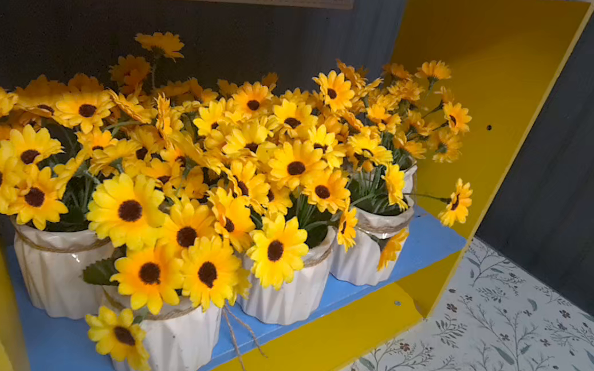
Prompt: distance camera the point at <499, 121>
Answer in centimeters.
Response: around 45.9 centimeters

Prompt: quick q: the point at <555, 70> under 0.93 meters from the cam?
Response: yes

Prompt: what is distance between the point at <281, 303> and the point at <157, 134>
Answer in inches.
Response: around 6.5 inches

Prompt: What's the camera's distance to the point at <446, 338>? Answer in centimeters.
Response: around 55.2 centimeters

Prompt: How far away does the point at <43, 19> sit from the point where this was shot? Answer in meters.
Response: around 0.419 meters

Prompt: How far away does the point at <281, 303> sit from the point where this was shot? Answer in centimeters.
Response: around 31.9 centimeters

